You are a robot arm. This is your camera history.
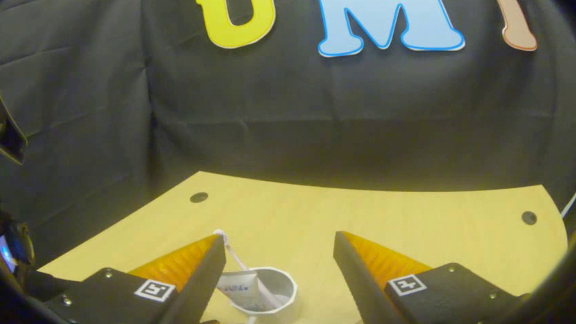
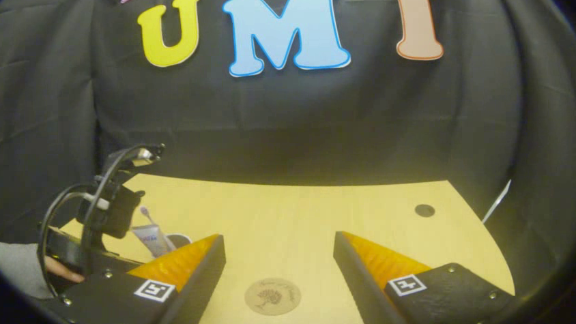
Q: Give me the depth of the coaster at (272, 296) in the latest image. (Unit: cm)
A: 32.3 cm
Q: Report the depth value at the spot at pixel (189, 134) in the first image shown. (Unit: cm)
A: 83.3 cm
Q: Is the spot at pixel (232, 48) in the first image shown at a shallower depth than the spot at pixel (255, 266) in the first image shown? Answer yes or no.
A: no
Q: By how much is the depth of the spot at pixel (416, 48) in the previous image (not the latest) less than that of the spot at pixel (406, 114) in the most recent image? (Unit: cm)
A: 16.6 cm
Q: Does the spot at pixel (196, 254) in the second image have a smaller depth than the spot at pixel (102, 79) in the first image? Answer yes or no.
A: yes
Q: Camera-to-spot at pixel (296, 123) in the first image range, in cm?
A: 59.4 cm
